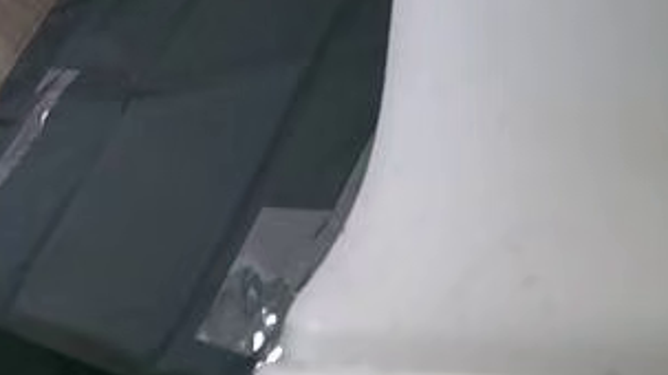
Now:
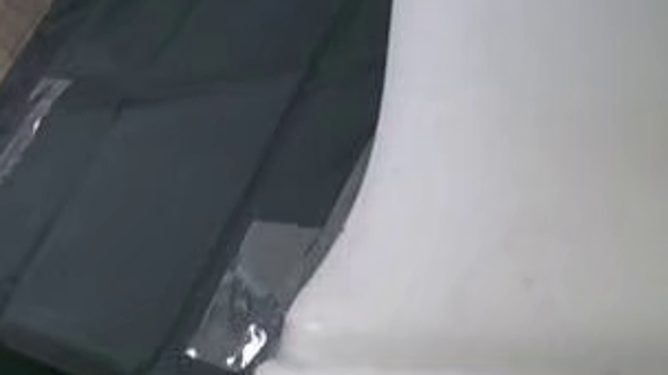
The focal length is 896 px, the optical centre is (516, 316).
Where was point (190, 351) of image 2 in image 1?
[201, 336]
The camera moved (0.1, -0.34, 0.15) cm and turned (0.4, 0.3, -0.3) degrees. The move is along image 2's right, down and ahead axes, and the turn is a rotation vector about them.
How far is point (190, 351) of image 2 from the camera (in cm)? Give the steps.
Same point in image 1: (201, 336)
Lens distortion: small
With the camera's turn undone = (201, 336) rotated by (-0.4, -0.3, 0.3) degrees = (196, 341)
Parallax in y = 341 - 351 = -10 px
Pixels from centre = 341 - 316 = 25 px
Depth = (focal length × move down - pixels from centre × move ahead) / parallax = (896 × (-0.34) - 25 × 0.15) / (-10) = (-304.64 - 3.75) / (-10) = -308.39 / (-10) = 30.8 cm
